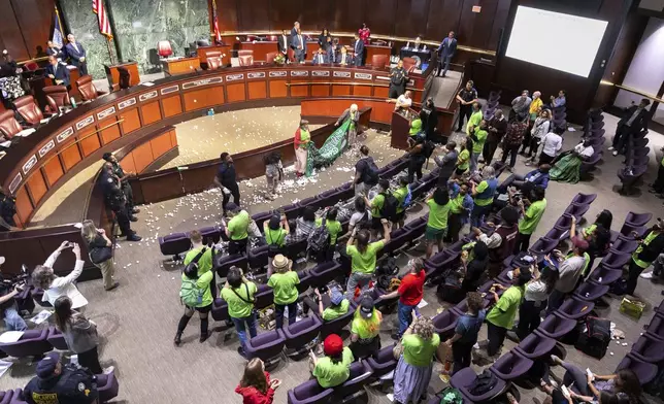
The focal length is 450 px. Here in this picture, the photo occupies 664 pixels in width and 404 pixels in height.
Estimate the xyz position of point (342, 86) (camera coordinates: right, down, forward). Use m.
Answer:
(0.35, -3.80, 14.89)

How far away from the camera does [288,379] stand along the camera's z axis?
20.1 ft

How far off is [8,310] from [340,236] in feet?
16.2

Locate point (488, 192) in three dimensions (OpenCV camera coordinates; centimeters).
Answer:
(282, -18, 821)

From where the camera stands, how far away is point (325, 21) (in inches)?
771

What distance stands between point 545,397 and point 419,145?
5.54 metres

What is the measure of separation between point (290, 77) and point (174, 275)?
915 cm

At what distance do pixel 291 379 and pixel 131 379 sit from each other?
2107 millimetres

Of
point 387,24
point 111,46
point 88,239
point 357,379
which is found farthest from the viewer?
point 387,24

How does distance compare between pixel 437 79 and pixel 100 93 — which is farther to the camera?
pixel 437 79

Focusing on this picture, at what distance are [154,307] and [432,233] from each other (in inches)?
187

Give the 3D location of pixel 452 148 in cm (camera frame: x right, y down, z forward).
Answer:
(240, -106, 909)

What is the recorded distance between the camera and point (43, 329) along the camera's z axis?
6.17 m

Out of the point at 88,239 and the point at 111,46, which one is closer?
the point at 88,239

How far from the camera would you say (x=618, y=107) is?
15266mm

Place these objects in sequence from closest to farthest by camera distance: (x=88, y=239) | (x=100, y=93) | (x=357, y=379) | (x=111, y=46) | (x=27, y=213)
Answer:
(x=357, y=379) → (x=88, y=239) → (x=27, y=213) → (x=100, y=93) → (x=111, y=46)

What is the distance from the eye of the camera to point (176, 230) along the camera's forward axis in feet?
30.0

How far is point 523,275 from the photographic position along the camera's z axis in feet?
19.0

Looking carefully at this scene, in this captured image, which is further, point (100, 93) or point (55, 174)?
point (100, 93)

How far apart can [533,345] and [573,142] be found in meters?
9.40

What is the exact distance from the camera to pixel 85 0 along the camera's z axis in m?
14.6

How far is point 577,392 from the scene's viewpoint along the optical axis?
521 centimetres

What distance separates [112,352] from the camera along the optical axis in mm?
6391
